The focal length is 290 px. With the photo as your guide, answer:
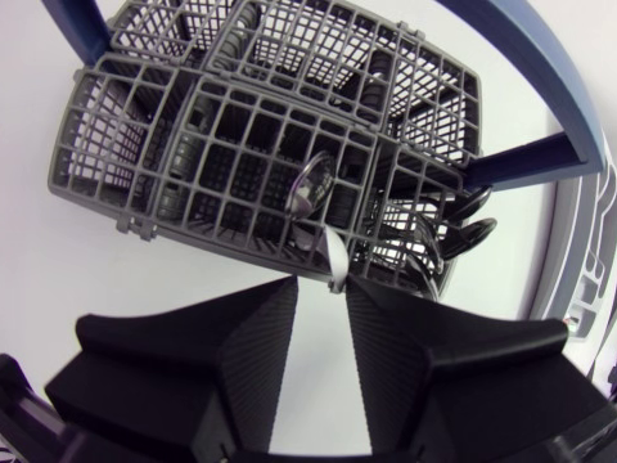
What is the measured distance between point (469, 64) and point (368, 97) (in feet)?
0.869

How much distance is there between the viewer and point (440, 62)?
0.456 ft

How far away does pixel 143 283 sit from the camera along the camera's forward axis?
0.726ft

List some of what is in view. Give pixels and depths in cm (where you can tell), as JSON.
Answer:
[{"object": "basket", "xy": [180, 142], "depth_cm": 11.4}, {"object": "spoon", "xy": [307, 187]}]

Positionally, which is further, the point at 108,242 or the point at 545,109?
the point at 545,109

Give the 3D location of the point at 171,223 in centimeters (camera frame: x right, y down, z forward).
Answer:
(-6.0, -0.3, 11.8)

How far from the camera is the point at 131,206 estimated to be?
0.114m

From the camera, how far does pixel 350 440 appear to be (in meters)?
0.275

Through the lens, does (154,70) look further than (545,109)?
No

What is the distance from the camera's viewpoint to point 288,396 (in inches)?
10.06

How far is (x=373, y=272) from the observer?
5.77 inches

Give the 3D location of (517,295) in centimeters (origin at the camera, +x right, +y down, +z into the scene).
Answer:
(28.5, 9.4, 32.0)

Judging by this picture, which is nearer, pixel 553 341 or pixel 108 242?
pixel 553 341

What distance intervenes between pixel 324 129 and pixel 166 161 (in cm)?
7.3

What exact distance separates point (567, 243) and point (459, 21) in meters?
0.344

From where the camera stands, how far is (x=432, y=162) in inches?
5.43

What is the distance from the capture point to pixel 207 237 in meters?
0.121

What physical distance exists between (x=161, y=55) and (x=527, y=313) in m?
0.497
